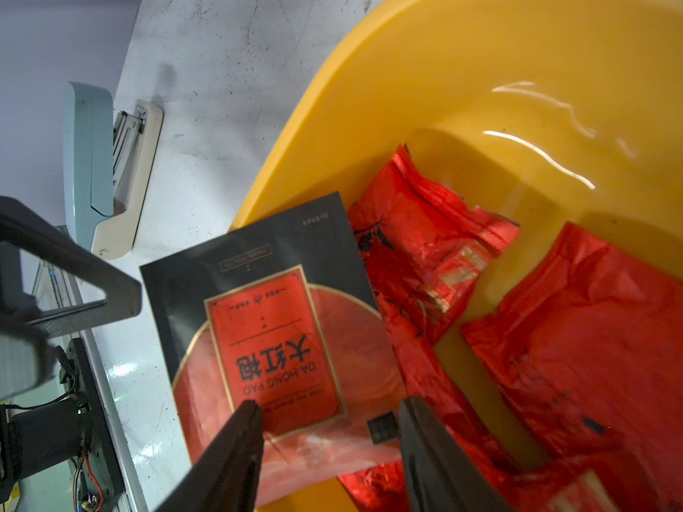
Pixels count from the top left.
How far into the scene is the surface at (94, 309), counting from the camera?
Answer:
approx. 0.125 m
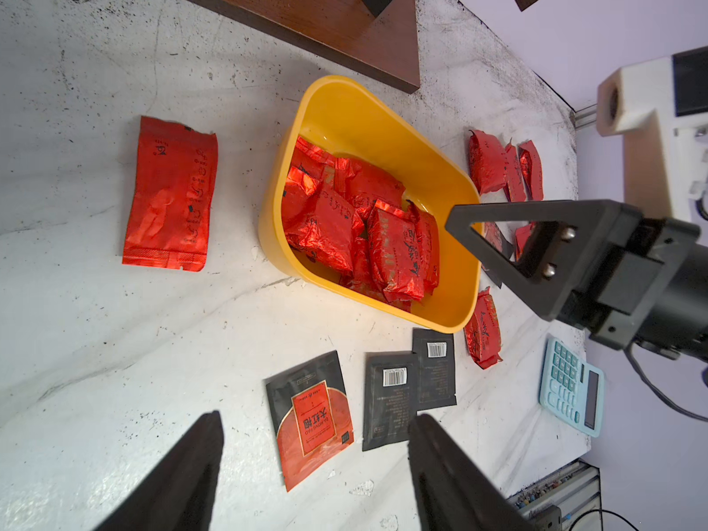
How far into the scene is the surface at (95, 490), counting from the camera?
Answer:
approx. 0.173 m
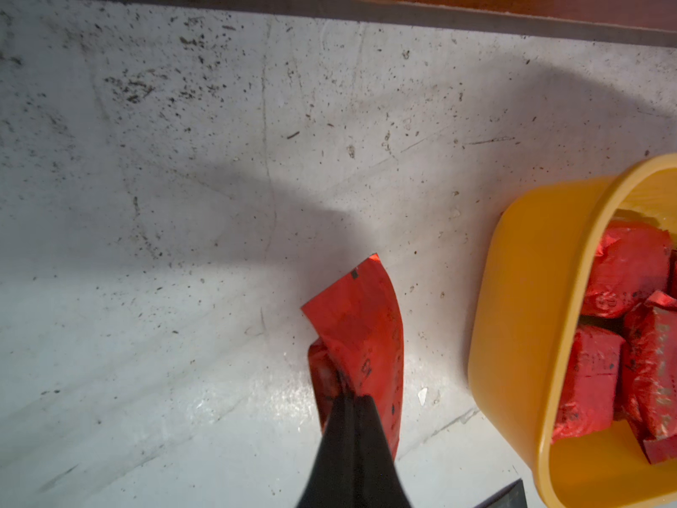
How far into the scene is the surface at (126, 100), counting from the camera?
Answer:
approx. 0.118 m
